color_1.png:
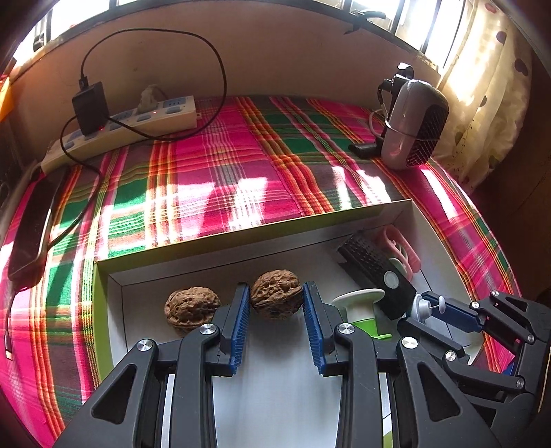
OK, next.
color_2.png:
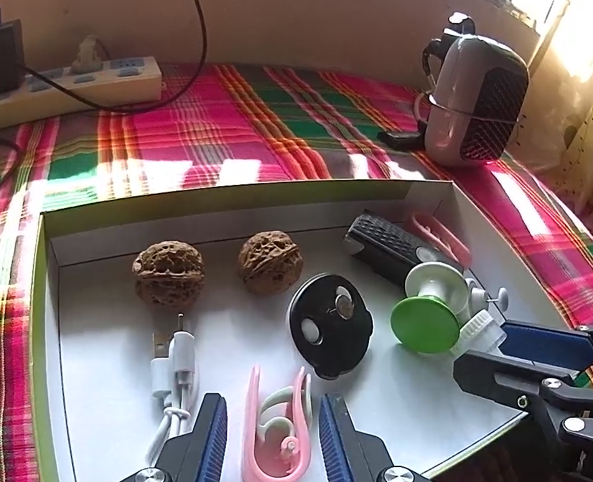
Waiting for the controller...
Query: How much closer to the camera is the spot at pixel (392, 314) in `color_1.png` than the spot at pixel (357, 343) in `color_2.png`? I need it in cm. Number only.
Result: 3.8
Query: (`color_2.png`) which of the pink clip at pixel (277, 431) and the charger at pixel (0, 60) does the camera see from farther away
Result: charger
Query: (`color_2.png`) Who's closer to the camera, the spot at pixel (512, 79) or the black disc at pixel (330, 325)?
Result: black disc at pixel (330, 325)
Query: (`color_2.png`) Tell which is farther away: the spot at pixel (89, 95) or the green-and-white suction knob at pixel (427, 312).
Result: spot at pixel (89, 95)
